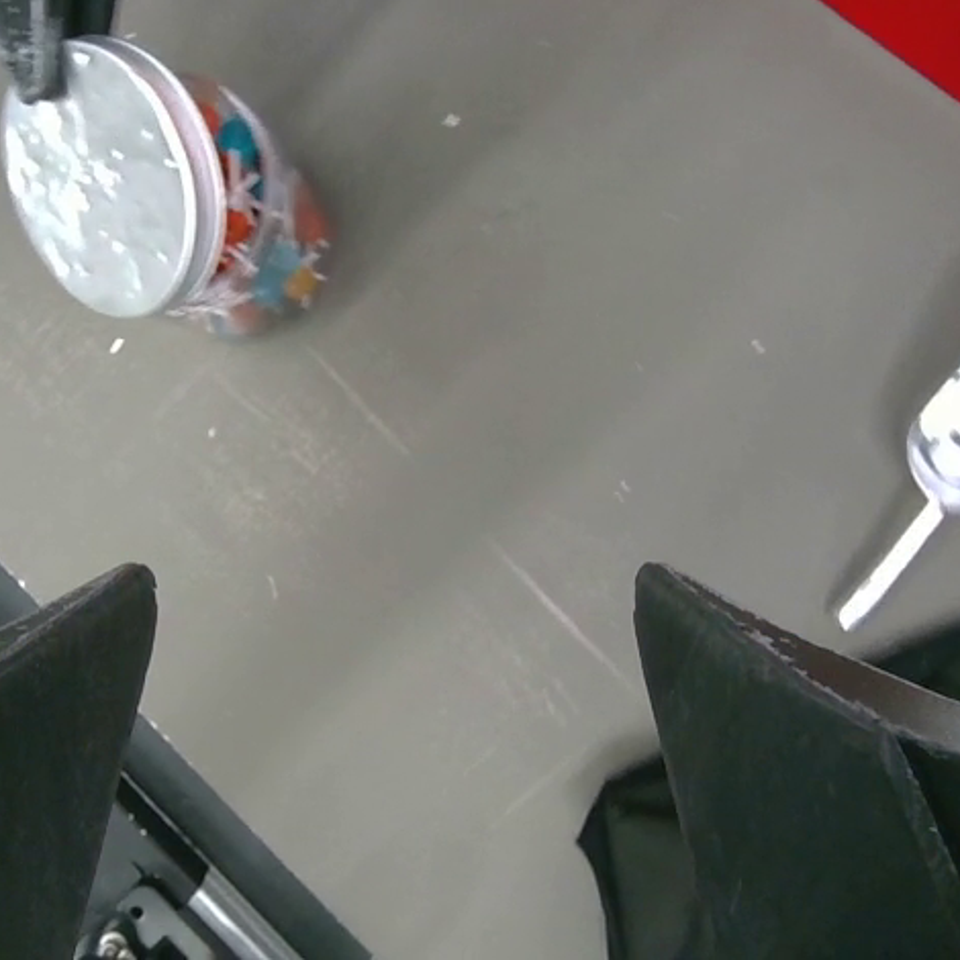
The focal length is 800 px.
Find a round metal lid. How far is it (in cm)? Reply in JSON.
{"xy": [99, 172], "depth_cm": 25.8}
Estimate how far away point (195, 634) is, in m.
0.383
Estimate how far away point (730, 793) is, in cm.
10.7
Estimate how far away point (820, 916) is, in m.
0.085
